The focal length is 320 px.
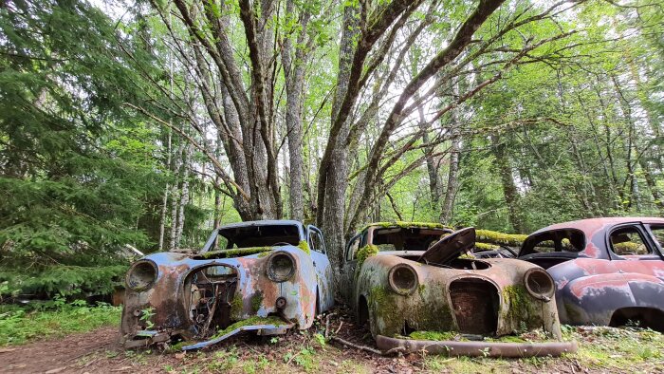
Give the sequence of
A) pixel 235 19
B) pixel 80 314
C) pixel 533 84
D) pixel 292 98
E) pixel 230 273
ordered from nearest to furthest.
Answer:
1. pixel 230 273
2. pixel 80 314
3. pixel 292 98
4. pixel 533 84
5. pixel 235 19

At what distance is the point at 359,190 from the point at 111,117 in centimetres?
648

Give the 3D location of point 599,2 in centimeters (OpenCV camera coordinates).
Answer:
(463, -319, 549)

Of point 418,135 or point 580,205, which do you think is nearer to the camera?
point 418,135

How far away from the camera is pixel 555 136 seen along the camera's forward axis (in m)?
12.7

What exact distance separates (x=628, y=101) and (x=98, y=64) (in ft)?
57.2

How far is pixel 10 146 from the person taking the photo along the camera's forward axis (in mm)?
6215

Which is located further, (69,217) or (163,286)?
(69,217)

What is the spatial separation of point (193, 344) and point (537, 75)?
12562 mm

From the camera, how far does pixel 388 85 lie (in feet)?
23.0

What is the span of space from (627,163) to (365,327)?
1504 centimetres

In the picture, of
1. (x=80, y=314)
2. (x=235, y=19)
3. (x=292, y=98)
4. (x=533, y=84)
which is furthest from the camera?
(x=235, y=19)

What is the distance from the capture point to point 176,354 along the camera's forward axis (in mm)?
3010

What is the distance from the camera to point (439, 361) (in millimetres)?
2654

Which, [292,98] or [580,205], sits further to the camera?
[580,205]

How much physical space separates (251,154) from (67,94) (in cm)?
457

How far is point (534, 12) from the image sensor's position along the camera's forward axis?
6.66 metres

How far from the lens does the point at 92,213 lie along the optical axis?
6.84 metres

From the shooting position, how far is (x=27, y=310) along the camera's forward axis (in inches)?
223

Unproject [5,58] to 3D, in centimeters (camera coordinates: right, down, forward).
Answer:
(-669, -263, 651)

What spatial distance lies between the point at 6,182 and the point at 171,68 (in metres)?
9.24

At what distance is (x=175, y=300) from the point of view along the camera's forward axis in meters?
3.25

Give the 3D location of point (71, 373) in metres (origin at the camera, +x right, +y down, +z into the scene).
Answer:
(-2.35, 1.68, 2.87)
